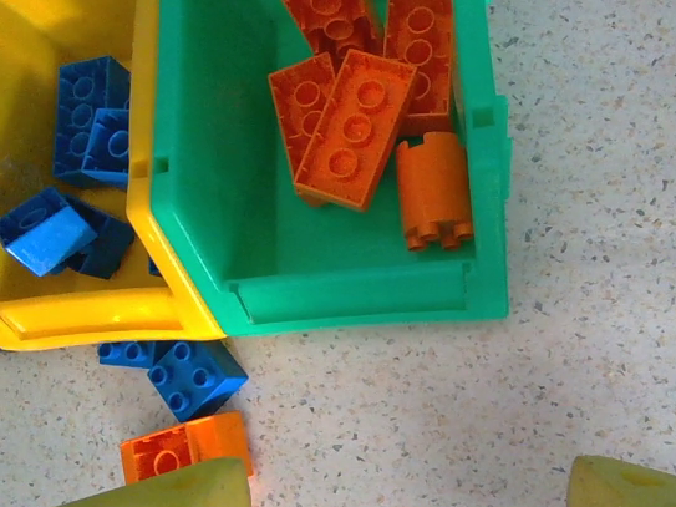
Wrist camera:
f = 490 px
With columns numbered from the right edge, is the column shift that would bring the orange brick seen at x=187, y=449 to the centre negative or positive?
negative
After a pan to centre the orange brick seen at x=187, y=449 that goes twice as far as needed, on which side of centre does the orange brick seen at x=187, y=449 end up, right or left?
right
